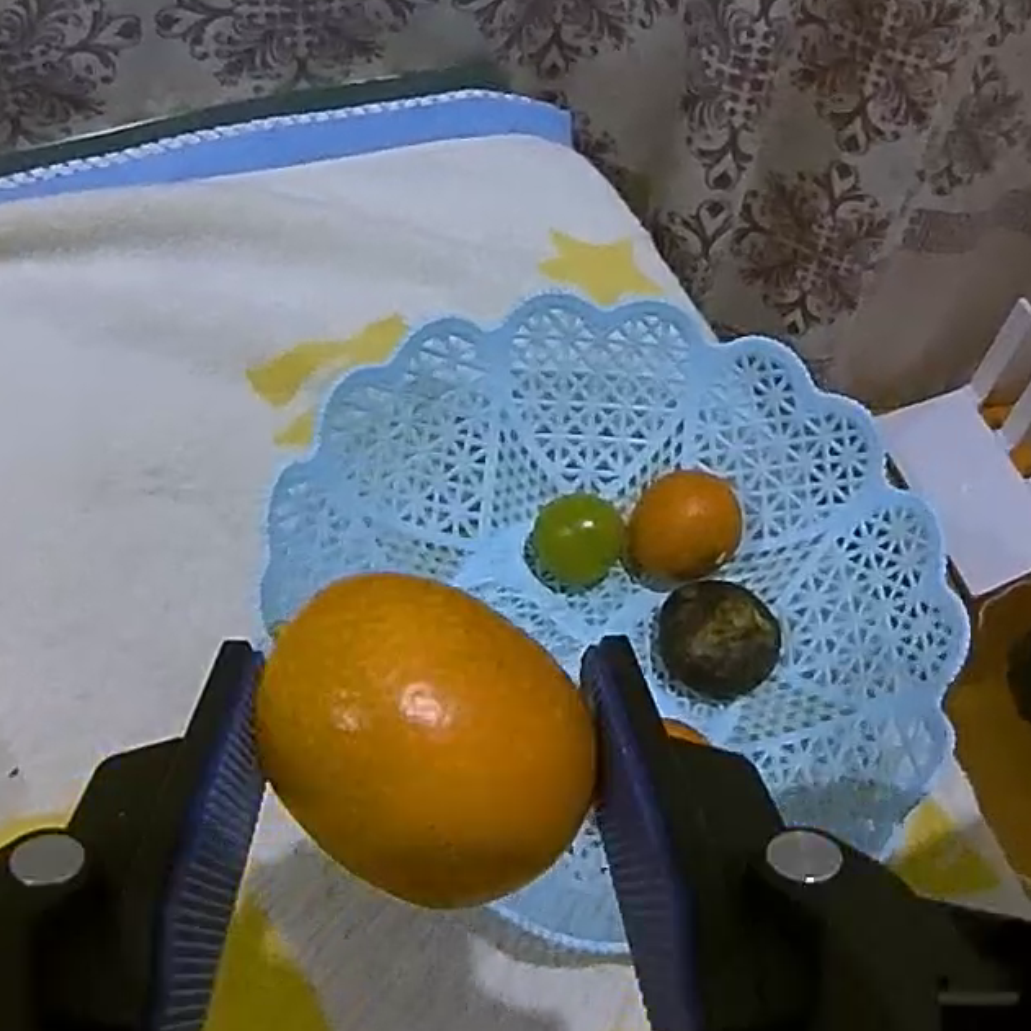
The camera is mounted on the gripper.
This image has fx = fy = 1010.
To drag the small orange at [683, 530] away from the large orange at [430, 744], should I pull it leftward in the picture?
no
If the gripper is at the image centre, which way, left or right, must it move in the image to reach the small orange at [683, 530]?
right
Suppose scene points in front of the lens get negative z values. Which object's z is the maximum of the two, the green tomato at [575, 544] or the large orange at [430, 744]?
the large orange
